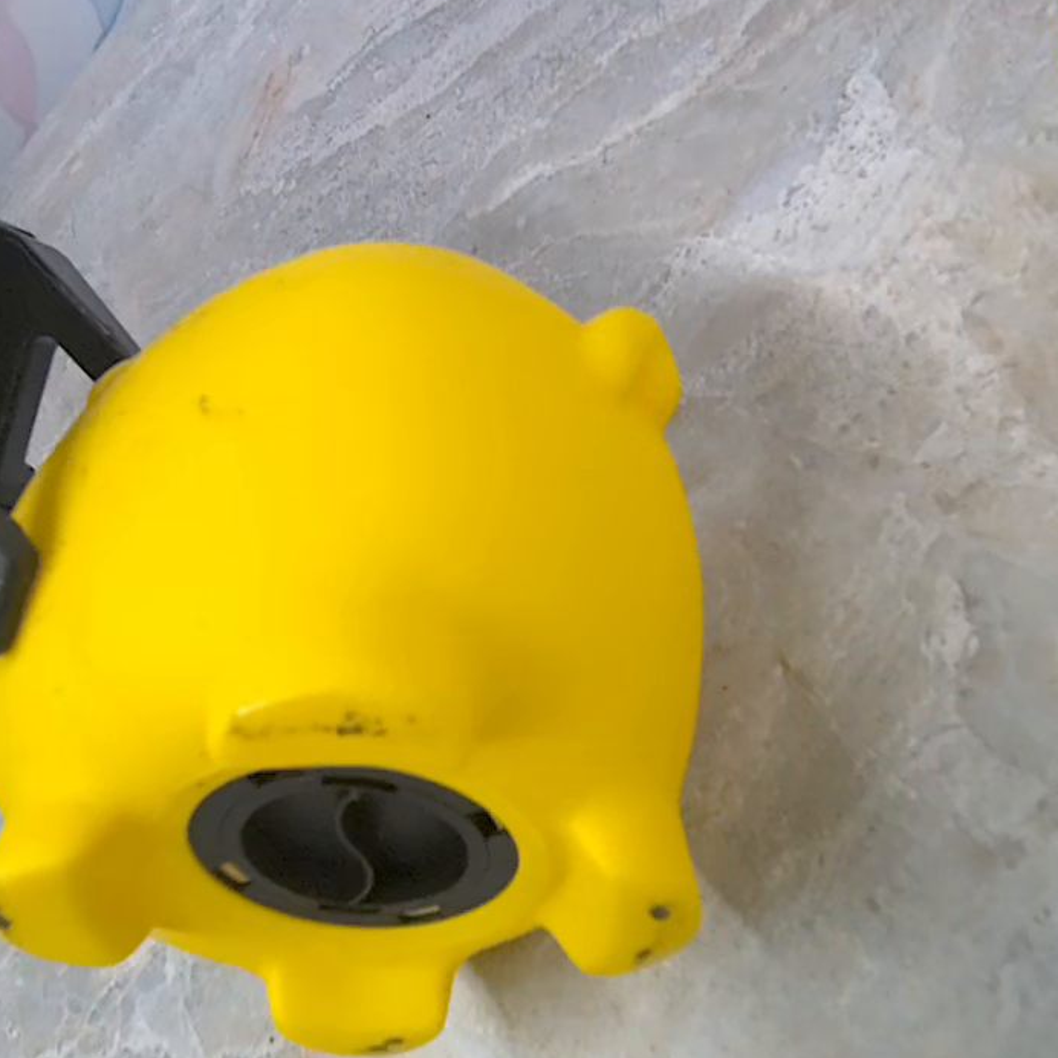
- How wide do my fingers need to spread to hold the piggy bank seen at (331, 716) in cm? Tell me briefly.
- About 8.8 centimeters, judging by the image.
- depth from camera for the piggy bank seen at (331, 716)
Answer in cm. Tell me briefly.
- I'd say 11.1 centimeters.
